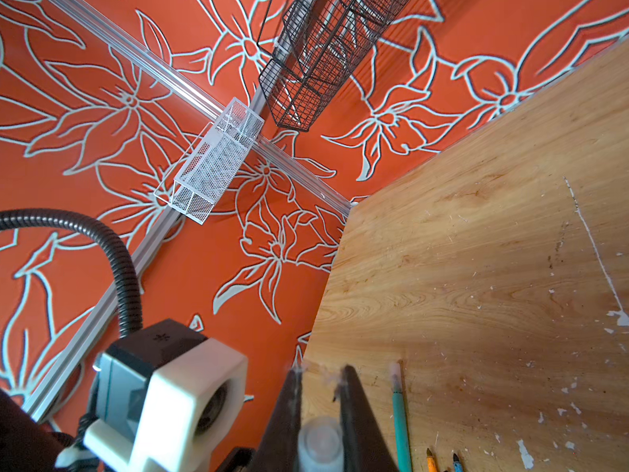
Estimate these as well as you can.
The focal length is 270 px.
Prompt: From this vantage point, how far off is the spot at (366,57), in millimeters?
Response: 515 millimeters

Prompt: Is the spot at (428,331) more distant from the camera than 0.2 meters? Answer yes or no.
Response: yes

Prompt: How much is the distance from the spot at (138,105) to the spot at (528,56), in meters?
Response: 0.827 meters

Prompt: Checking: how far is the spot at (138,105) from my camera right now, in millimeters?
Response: 667 millimeters

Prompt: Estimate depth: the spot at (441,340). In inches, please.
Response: 14.3 inches

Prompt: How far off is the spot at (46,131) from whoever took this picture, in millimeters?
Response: 564 millimeters

